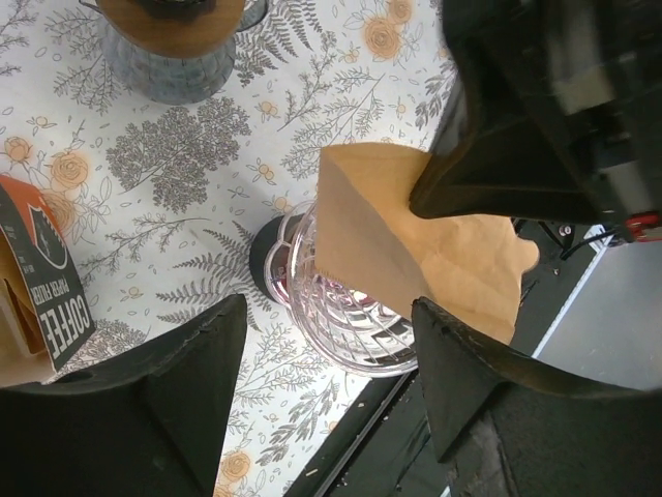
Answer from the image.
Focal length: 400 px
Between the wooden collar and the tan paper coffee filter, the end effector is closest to the tan paper coffee filter.
